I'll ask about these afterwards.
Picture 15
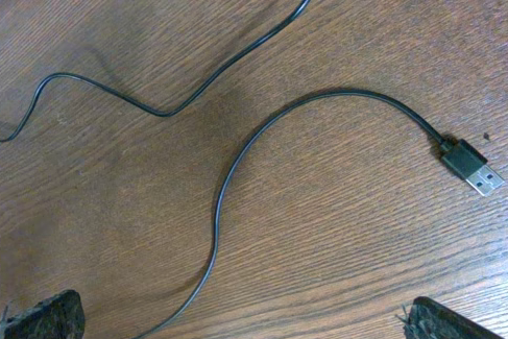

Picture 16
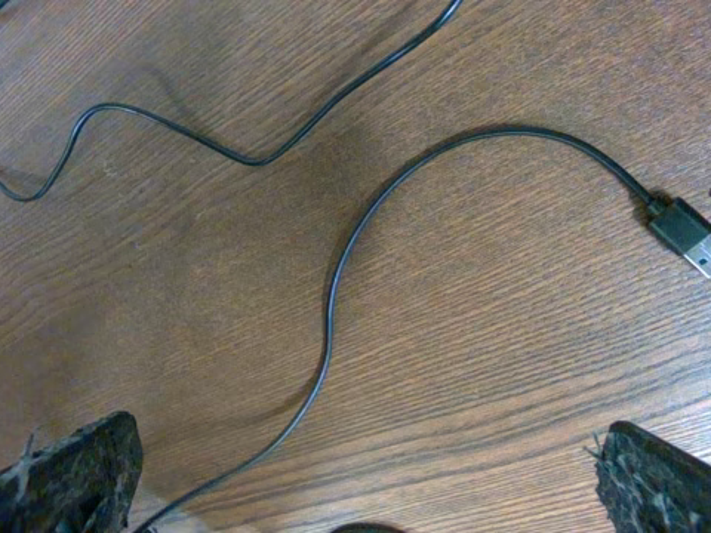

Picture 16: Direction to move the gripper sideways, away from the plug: left.
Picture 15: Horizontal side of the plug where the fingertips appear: left
